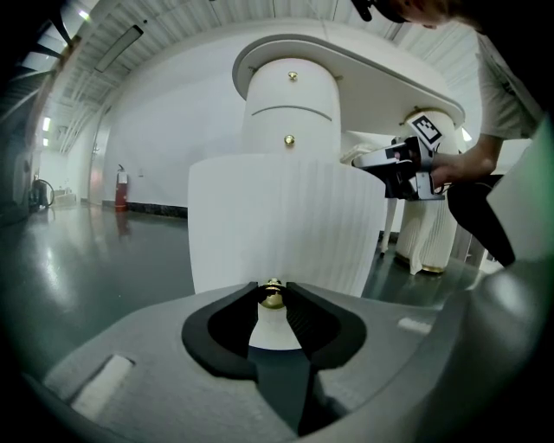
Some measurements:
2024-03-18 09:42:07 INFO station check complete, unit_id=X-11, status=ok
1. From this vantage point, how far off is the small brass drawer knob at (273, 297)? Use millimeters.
approx. 98 millimeters
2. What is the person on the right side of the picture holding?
The person is holding a hand-held device with a black and white square marker on it.
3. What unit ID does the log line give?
The log line gives the unit ID as X-11.
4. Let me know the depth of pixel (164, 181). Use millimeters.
approx. 893 millimeters
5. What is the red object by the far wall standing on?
It is standing on the floor next to the wall.
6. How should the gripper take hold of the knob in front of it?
Close gently around it and pull straight.
